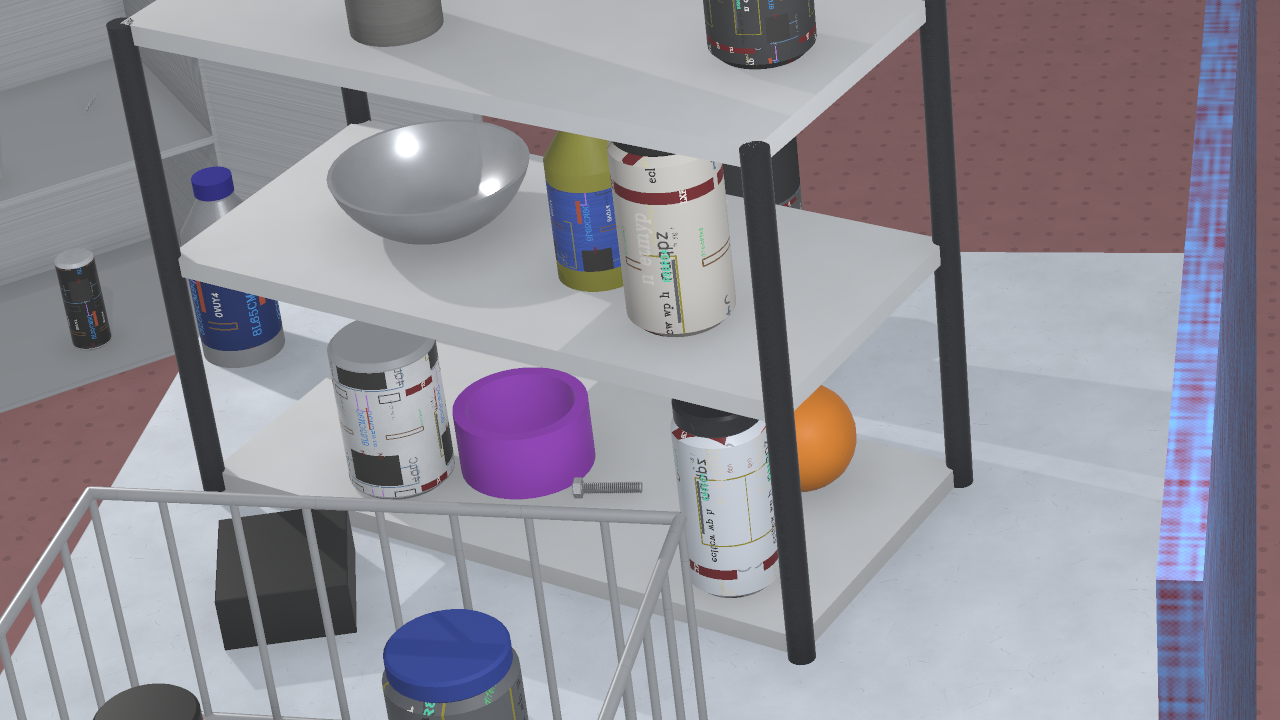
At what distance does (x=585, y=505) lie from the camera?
6.922ft

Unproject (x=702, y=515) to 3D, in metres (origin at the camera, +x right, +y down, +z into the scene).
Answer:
(0.039, 0.098, 1.966)

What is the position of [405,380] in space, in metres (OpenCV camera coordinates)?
(-0.157, 0.014, 2.090)

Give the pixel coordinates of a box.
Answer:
(285, 577)

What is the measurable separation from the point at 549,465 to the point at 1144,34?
2.800m

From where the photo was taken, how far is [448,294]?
79.64 inches

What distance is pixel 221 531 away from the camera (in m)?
2.081

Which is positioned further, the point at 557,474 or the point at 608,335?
the point at 557,474

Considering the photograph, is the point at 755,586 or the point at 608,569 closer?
the point at 608,569

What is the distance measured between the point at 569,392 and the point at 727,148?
1.336 feet

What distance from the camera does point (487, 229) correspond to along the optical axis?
209.3 cm

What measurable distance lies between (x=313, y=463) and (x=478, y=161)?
0.809ft

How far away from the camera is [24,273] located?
4404 mm

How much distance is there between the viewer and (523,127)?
4.675 metres

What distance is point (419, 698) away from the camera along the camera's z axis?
69.98 inches

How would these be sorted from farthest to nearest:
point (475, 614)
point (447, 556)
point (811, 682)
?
point (447, 556), point (811, 682), point (475, 614)

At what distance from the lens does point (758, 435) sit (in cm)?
194.3

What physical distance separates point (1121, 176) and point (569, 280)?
8.072 feet
